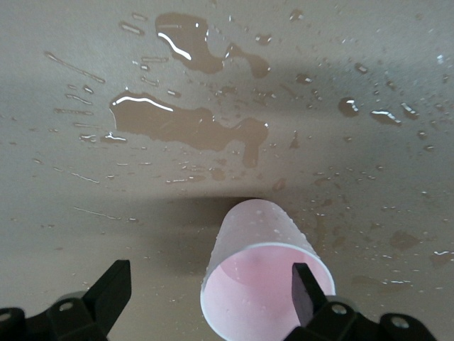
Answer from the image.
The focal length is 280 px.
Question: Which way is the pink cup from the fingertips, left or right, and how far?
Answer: right: 0.9in

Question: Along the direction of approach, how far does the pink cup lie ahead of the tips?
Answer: 1.3in

